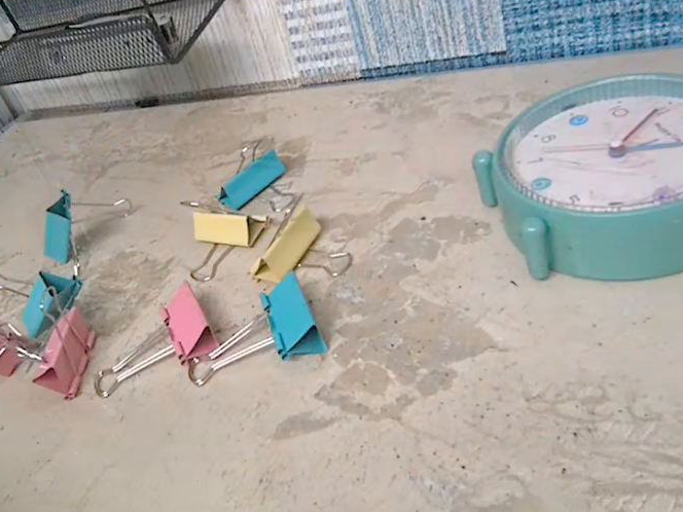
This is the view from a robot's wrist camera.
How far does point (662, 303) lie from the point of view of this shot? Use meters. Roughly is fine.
0.35 m.
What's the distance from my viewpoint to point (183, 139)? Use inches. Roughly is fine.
26 in.
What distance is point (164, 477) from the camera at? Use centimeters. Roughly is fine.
35 cm.
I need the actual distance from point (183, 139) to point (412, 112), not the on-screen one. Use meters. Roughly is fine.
0.23 m.
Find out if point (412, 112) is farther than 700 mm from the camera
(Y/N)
N.
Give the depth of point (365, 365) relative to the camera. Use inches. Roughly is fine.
15 in.
